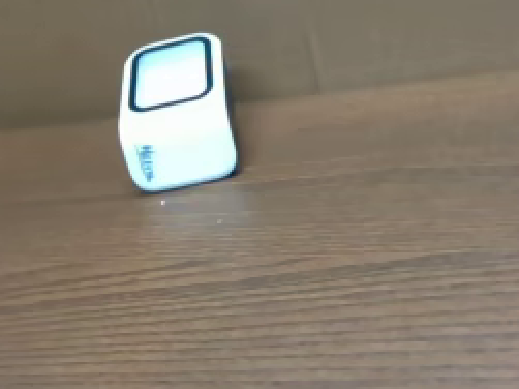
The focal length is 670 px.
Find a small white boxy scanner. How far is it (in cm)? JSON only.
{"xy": [178, 143], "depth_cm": 53.4}
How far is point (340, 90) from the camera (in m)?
0.650
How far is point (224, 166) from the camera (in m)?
0.540
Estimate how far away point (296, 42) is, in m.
0.641
